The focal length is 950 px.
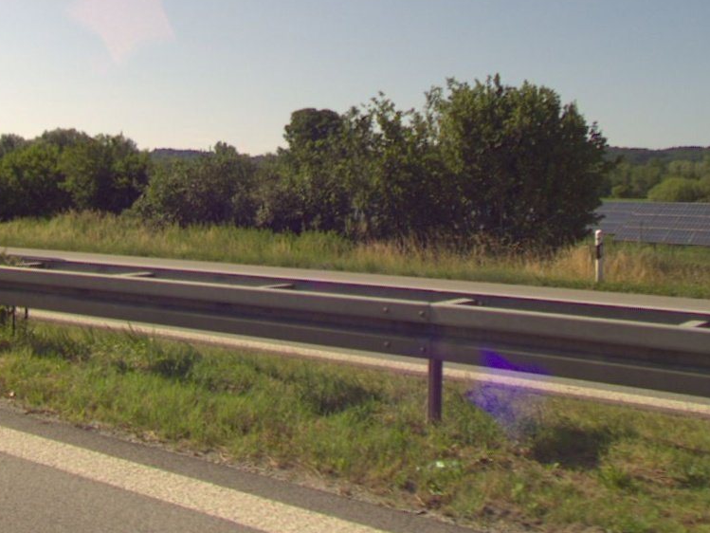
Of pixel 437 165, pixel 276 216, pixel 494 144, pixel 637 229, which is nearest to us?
pixel 494 144

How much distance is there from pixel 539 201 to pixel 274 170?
11.3 m

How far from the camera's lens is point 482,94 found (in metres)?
28.3

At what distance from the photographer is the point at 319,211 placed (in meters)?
31.3

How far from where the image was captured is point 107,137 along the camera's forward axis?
3872 centimetres

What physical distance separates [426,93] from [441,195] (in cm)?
317

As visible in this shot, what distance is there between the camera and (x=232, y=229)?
31414 mm

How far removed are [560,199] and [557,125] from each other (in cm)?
207

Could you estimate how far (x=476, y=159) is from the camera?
2812cm

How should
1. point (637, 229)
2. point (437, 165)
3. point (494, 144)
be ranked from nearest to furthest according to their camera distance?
point (494, 144) < point (437, 165) < point (637, 229)

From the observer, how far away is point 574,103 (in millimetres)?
28251

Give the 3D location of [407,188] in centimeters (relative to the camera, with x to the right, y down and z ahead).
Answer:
(149, -223, 2806)

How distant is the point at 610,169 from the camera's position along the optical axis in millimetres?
28458

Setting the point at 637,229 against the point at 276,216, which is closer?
the point at 276,216

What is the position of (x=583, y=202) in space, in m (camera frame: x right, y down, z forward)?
(6.21, -1.77, 27.40)

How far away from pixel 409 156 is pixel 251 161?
799 cm

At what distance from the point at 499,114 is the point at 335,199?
237 inches

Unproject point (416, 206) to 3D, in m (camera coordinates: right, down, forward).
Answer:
(1.79, -1.77, 28.74)

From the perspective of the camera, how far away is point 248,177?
33.5 metres

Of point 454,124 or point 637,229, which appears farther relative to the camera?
point 637,229

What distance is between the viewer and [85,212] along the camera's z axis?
38.9 meters

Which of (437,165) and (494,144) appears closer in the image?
(494,144)

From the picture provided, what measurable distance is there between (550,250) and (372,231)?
231 inches
